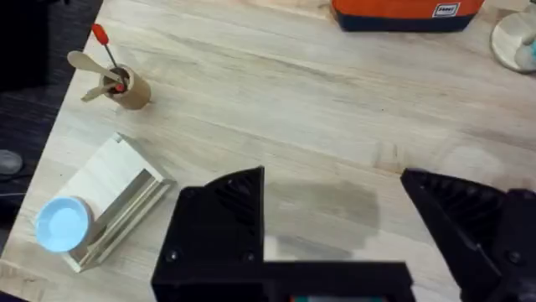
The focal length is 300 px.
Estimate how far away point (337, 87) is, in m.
0.515
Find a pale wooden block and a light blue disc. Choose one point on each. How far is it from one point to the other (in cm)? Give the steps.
Pale wooden block: at (113, 201), depth ~ 45.5 cm
Light blue disc: at (63, 226), depth ~ 43.5 cm
Difference in the image plane ~ 6.9 cm
Depth difference = 45.5 - 43.5 = 2.0 cm
Total distance = sqrt(difference in the image plane**2 + depth difference**2) = sqrt(6.9**2 + 2.0**2) = 7.2 cm
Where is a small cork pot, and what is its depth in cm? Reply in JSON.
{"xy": [126, 86], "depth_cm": 48.2}
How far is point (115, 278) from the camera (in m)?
0.488
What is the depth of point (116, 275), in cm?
48.9
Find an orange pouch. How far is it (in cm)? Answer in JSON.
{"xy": [408, 13], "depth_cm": 48.2}
